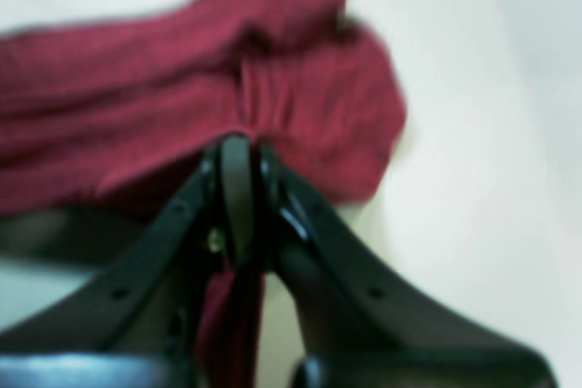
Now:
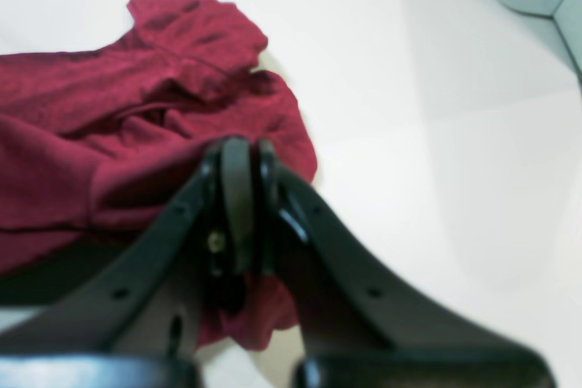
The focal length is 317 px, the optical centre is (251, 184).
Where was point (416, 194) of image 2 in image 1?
[526, 158]
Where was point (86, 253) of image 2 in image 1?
[142, 205]
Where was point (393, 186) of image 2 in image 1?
[495, 148]
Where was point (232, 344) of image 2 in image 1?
hidden
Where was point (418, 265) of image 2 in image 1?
[539, 238]
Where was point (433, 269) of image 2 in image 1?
[560, 244]
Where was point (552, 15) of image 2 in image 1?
out of view
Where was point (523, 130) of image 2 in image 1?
out of view
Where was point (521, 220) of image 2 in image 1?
out of view
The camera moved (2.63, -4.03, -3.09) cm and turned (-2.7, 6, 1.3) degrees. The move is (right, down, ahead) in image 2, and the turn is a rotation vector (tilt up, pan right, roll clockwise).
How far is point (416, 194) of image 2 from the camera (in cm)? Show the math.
In image 1: (526, 158)
Lens distortion: small
Corrected for the turn = (526, 158) rotated by (2.7, -6, -1.3) degrees = (473, 140)
Disparity in x = 473 - 416 = 57 px
Pixels from centre = 473 - 251 = 222 px
Depth = (focal length * move right - pixels from centre * move ahead) / disparity = (317 * 2.63 - 222 * (-3.09)) / 57 = (833.71 - (-685.98)) / 57 = 1519.69 / 57 = 26.7 cm
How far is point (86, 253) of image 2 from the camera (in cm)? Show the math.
In image 1: (142, 205)
Lens distortion: small
Corrected for the turn = (142, 205) rotated by (2.7, -6, -1.3) degrees = (104, 194)
Disparity in y = 194 - 253 = -59 px
Pixels from centre = 194 - 184 = 10 px
Depth = (focal length * move down - pixels from centre * move ahead) / disparity = (317 * (-4.03) - 10 * (-3.09)) / (-59) = (-1277.51 - (-30.9)) / (-59) = -1246.61 / (-59) = 21.1 cm
